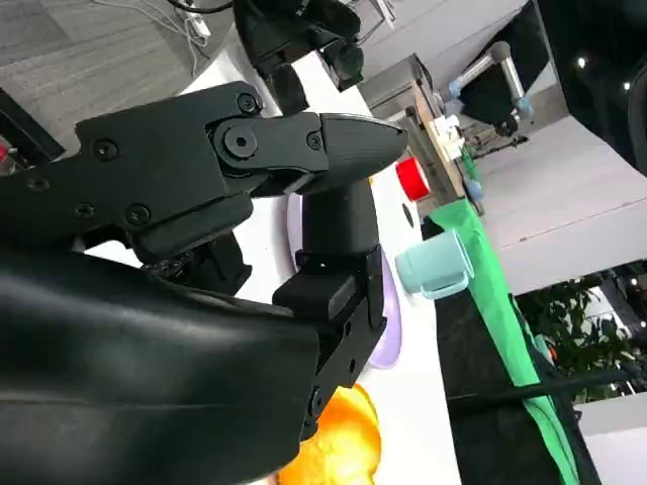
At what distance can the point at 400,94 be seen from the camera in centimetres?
212.2

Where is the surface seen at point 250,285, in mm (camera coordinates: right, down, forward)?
(-47, 25, 257)

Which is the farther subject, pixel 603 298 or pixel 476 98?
pixel 603 298

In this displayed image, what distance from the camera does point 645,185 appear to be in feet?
7.545

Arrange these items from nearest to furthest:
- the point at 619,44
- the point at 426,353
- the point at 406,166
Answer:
the point at 426,353
the point at 406,166
the point at 619,44

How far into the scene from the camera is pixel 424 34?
2.653m

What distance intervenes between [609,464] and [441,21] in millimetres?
2669

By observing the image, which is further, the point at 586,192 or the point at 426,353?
the point at 586,192

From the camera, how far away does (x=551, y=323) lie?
12.744 feet

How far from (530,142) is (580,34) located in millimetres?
1177

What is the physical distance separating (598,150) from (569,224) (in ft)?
2.290

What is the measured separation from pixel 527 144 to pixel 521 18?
887 millimetres

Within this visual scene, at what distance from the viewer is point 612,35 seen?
325.7 centimetres

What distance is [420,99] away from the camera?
76.97 inches

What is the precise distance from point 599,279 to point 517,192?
1.938m

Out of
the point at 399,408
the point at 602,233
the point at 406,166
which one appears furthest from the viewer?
the point at 602,233

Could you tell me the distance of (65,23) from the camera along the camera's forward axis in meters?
1.064

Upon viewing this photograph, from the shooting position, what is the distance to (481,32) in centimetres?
266.5

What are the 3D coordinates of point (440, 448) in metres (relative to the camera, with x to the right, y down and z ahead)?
(0.141, 0.244, 0.474)

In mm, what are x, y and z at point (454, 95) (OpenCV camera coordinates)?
(838, -969, 2525)

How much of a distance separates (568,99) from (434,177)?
236.6 centimetres

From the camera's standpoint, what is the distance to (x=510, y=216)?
2.661 m

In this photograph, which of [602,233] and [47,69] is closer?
[47,69]
